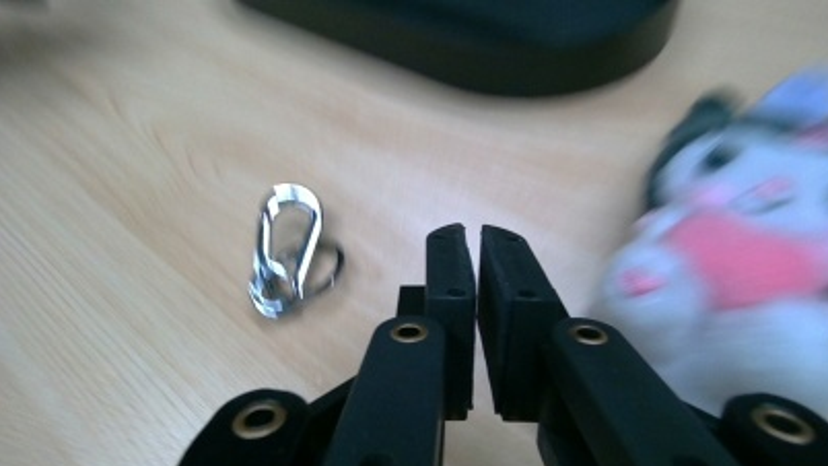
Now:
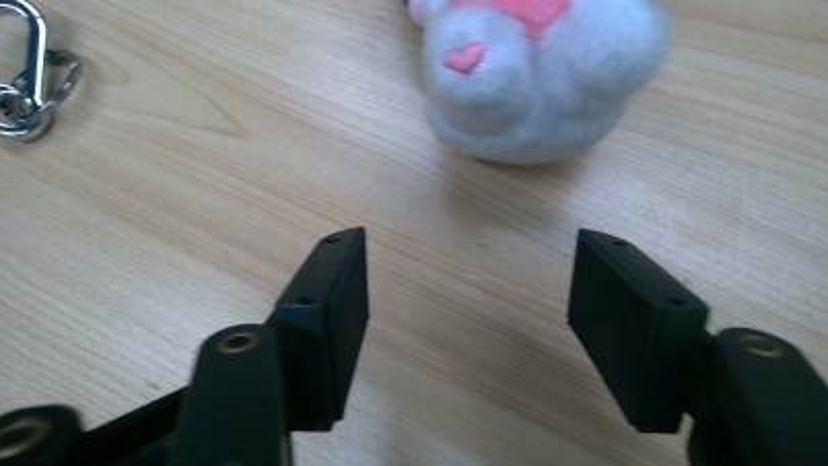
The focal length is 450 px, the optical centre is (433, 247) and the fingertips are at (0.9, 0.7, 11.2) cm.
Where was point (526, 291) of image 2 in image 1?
out of view
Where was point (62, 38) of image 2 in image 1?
[329, 223]
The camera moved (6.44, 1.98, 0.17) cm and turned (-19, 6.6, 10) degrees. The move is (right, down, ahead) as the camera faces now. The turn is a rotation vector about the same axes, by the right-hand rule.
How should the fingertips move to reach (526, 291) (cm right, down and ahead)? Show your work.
Match in image 1: out of view, so can't triangulate
Estimated depth ≈ 12.5 cm
Right of the camera = (x - centre x) × depth / focal length = (526 - 433) × 12.5 / 450 = 2.6 cm
Down from the camera = (y - centre y) × depth / focal length = (291 - 247) × 12.5 / 450 = 1.2 cm
From the fingertips = (right, down, depth) - fingertips = (2.6, 1.2, 12.5) - (0.9, 0.7, 11.2) = (1.7, 0.5, 1.3) cm
Is that point where the fingertips would close? maybe
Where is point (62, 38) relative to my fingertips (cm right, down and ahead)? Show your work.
Match in image 1: (329, 223)
Lens distortion: small
With the camera's turn undone = (329, 223) rotated by (19, -6.6, -10) degrees = (246, 88)
Disparity in x = 246 - 62 = 184 px
Pixels from centre = 246 - 433 = -187 px
Depth = (focal length × move right - pixels from centre × move ahead) / disparity = (450 × 6.44 - (-187) × 0.17) / 184 = (2898 - (-31.79)) / 184 = 2929.79 / 184 = 15.9 cm
Right of the camera ≈ -13.3 cm
Down from the camera ≈ -7.5 cm
From the fingertips = (right, down, depth) - fingertips = (-13.3, -7.5, 15.9) - (0.9, 0.7, 11.2) = (-14.2, -8.2, 4.7) cm
Is that point where the fingertips would close? no
